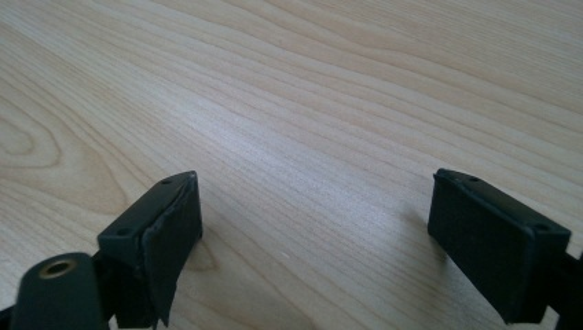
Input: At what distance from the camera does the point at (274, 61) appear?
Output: 5.7 inches.
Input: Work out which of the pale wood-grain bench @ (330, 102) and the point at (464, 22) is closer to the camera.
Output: The pale wood-grain bench @ (330, 102).
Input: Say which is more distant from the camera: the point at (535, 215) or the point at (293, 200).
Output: The point at (293, 200).
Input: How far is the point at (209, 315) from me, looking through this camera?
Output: 3.7 inches.
